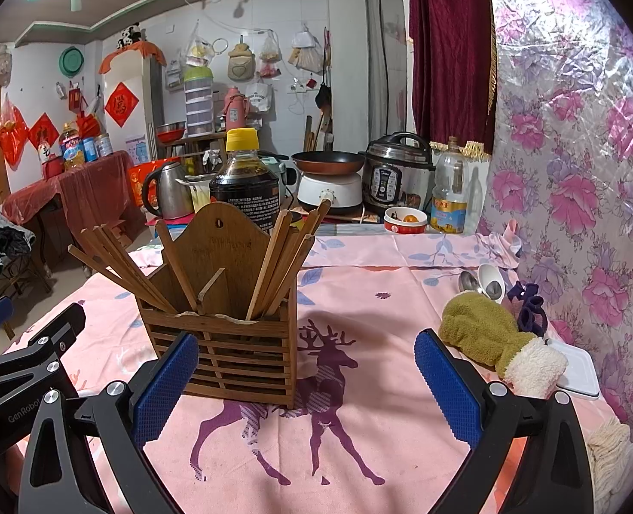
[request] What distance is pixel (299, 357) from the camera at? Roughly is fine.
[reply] about 31 cm
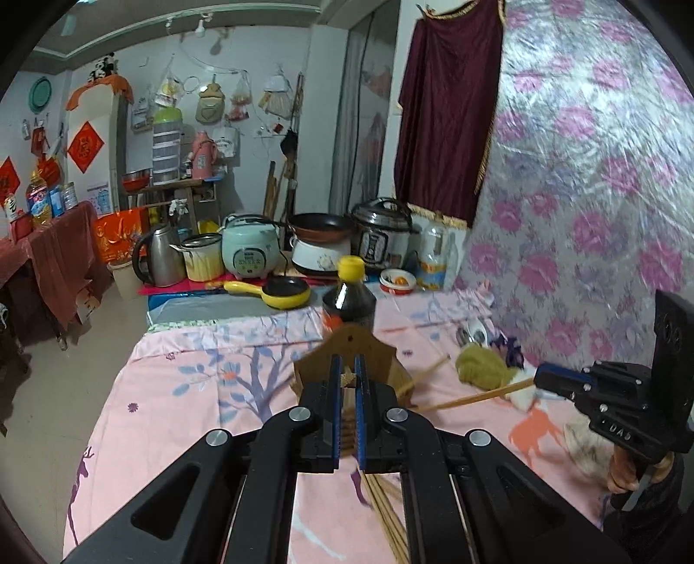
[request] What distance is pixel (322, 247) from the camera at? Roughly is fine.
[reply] about 92 cm
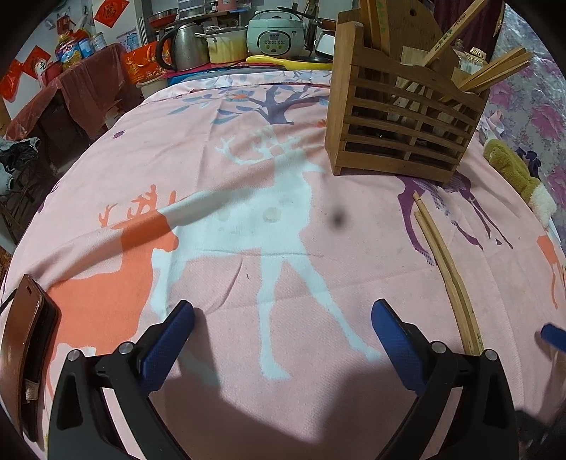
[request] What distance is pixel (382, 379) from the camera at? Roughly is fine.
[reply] about 9 cm
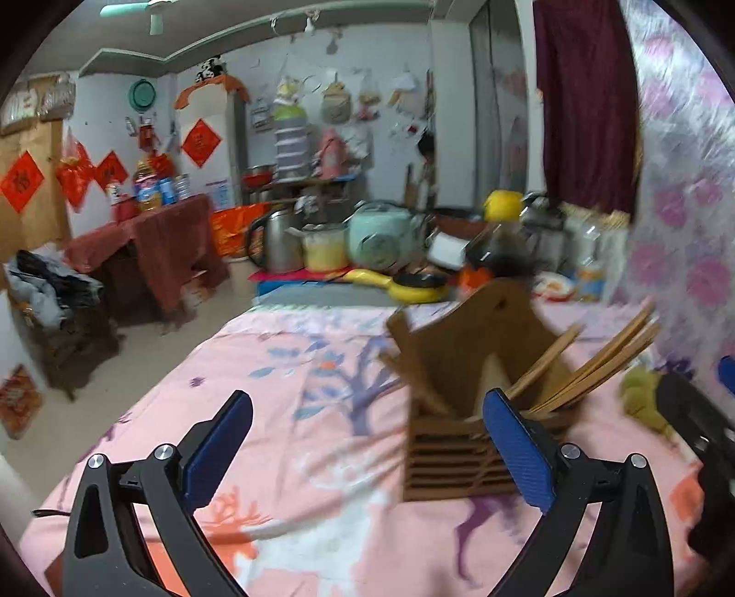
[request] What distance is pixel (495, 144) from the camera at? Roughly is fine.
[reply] about 177 cm
